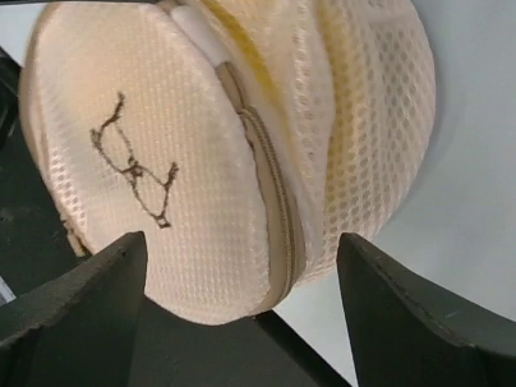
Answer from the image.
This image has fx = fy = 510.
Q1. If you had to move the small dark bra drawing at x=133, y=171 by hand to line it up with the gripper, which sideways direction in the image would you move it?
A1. right

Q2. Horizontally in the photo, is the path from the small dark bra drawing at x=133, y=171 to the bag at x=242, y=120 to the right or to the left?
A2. right

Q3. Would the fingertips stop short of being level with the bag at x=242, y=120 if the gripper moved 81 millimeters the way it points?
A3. no

